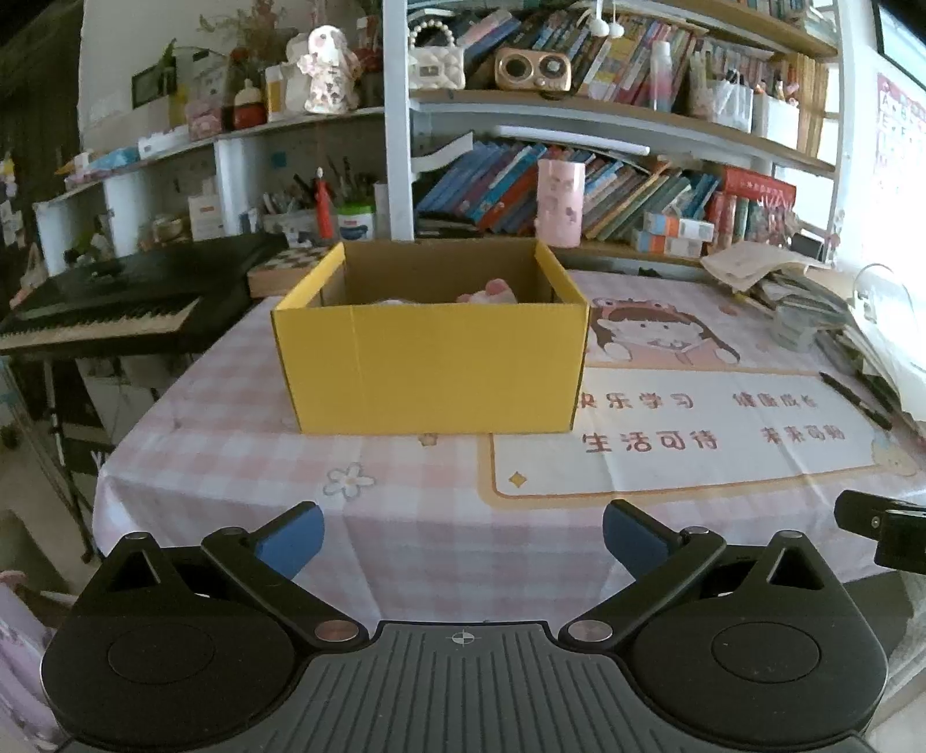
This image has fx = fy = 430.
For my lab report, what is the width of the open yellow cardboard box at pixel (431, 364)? 23.2 centimetres
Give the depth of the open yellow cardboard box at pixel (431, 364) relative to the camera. 31.9 centimetres
